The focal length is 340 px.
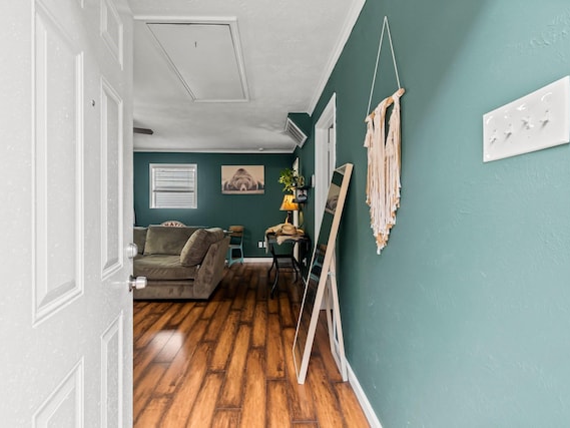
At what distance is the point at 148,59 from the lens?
275 centimetres

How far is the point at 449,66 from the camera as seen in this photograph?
1.03 metres

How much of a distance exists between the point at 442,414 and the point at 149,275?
3582 mm

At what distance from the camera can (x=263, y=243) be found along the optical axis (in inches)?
283

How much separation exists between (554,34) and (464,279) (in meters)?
0.61

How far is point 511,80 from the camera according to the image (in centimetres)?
77

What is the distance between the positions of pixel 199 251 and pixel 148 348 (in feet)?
4.81

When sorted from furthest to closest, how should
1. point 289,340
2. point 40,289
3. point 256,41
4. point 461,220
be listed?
point 289,340, point 256,41, point 461,220, point 40,289

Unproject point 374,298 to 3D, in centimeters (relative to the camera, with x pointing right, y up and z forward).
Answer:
(46, -43, 176)

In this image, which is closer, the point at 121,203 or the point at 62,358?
the point at 62,358

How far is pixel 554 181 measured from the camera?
661 mm

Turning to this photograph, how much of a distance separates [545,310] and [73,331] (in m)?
1.01

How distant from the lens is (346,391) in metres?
2.05

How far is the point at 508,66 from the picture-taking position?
783 millimetres

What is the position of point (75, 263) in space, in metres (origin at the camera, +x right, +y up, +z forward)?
(-0.49, -0.11, 0.79)

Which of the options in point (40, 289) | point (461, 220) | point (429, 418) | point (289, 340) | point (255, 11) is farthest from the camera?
point (289, 340)

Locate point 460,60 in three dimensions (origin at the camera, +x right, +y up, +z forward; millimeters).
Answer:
(497, 435, 974)

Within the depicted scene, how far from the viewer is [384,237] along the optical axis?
154 cm

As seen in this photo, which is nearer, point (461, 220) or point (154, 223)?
point (461, 220)

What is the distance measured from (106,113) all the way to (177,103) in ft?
10.4

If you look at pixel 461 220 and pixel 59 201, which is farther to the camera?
pixel 461 220

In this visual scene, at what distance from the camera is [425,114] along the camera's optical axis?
46.8 inches

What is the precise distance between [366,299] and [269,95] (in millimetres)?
2493
